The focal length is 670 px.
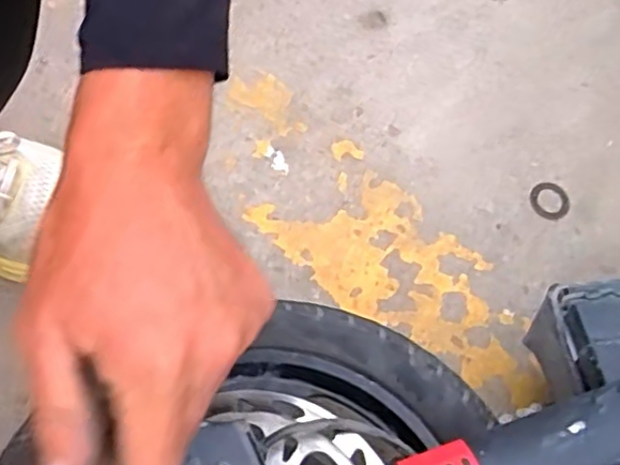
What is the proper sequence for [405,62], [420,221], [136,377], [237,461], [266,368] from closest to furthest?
[136,377] → [237,461] → [266,368] → [420,221] → [405,62]

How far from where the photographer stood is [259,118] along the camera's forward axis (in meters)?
0.616

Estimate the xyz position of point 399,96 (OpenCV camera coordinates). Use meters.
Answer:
(0.086, -0.129, 0.635)

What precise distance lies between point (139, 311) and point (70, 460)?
0.056m

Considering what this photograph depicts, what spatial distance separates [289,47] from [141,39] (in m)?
0.419

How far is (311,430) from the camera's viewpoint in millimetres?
371

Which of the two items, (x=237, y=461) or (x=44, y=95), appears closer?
(x=237, y=461)

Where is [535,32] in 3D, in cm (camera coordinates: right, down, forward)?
(23.3, -20.6, 69.1)

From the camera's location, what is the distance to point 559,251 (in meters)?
0.591

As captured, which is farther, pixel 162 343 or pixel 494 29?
pixel 494 29

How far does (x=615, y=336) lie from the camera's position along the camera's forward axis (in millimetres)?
417

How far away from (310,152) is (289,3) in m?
0.173

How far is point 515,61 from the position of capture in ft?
2.214

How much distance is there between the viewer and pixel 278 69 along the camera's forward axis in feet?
2.108

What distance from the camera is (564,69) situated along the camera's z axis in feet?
2.222

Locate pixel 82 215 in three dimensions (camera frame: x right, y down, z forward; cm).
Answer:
(-8.2, -0.6, 24.1)

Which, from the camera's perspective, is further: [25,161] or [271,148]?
[271,148]

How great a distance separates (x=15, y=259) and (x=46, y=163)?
80mm

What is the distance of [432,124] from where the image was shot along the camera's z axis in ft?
2.072

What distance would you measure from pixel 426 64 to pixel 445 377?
345mm

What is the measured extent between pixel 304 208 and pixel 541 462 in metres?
0.305

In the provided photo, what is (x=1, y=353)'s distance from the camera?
51.2 centimetres

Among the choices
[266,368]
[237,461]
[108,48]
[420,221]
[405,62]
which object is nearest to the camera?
[108,48]
